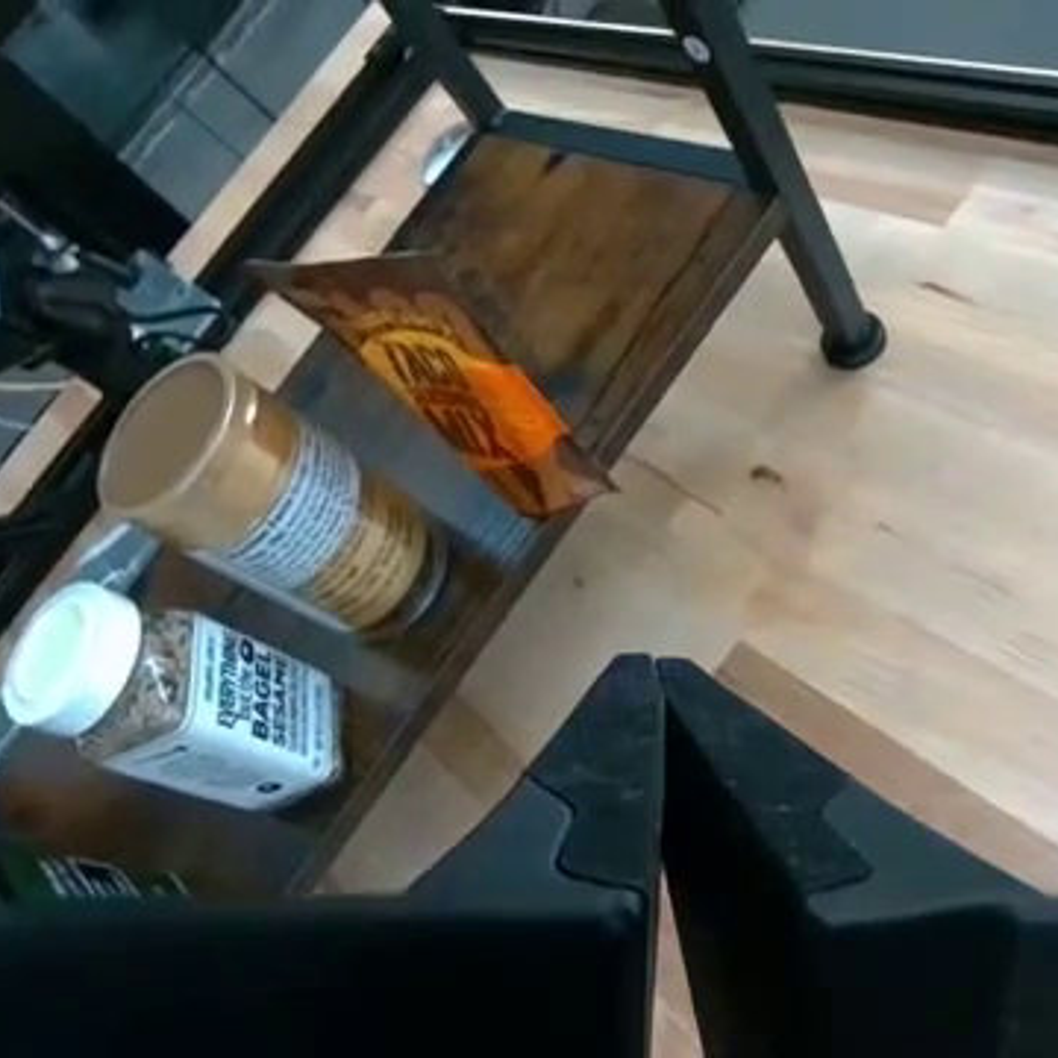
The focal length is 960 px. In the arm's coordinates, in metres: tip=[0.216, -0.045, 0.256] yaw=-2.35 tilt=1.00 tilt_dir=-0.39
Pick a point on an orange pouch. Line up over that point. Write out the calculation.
Orange pouch: at (442, 383)
Spot straight below the gripper: (1018, 960)
Offset right in the picture ≈ -0.108 m
Offset up in the picture ≈ 0.152 m
Picture right, in the arm's axes = (cos(yaw), sin(yaw)) = (cos(-2.35), sin(-2.35)) = (-0.703, -0.711)
Picture up, in the arm's axes = (-sin(yaw), cos(yaw)) = (0.711, -0.703)
Move = offset right × picture right + offset up × picture up = -0.108 × (-0.703, -0.711) + 0.152 × (0.711, -0.703) = (0.184, -0.030) m
Goal = tip + move = (0.216, -0.045) + (0.184, -0.030) = (0.400, -0.075) m
Length of the move = √(0.184² + (-0.030)²) = 0.186 m
Already lined up (within 0.02 m)? 0.186 ≥ 0.02, so no
